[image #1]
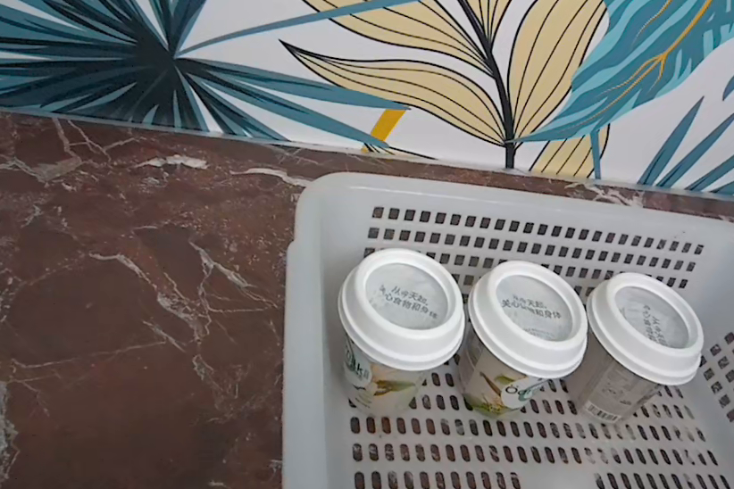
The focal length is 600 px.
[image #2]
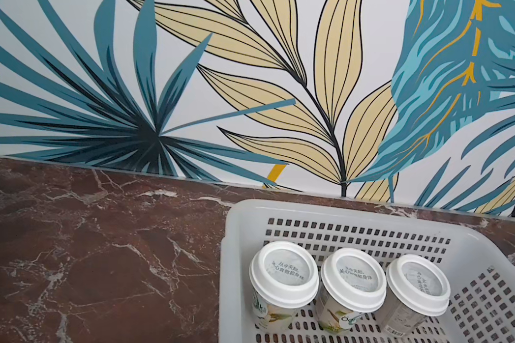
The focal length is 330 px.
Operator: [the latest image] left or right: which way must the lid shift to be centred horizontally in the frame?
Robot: left
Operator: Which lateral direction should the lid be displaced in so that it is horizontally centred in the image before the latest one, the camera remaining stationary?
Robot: left
